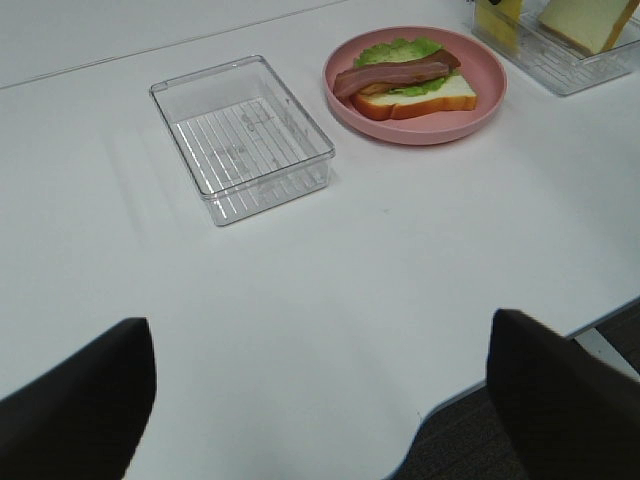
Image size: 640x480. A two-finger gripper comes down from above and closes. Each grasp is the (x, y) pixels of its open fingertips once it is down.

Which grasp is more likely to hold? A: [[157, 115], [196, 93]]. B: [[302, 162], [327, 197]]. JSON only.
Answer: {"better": "B", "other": "too_narrow"}

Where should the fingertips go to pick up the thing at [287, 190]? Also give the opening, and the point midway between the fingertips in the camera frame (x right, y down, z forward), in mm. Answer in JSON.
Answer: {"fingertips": [[273, 130], [311, 108]], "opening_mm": 55, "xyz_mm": [-28, -109, 542]}

